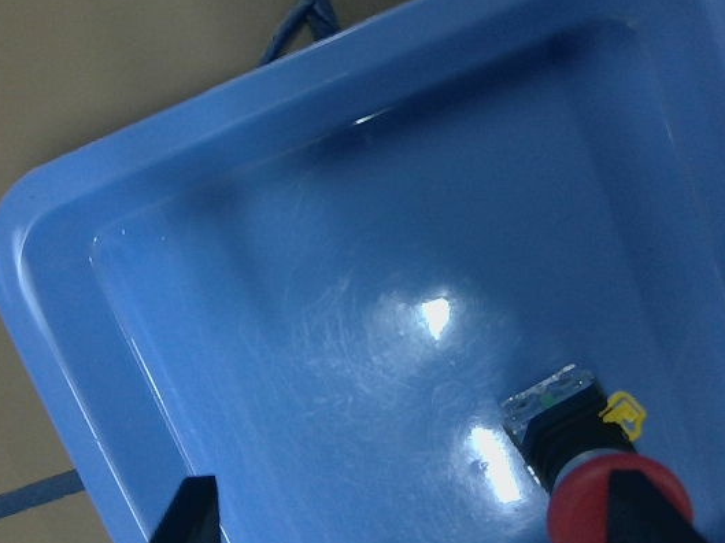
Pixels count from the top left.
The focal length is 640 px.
The distance separating the blue tray at pixel (287, 290) from the fingertips is 9.9 cm.
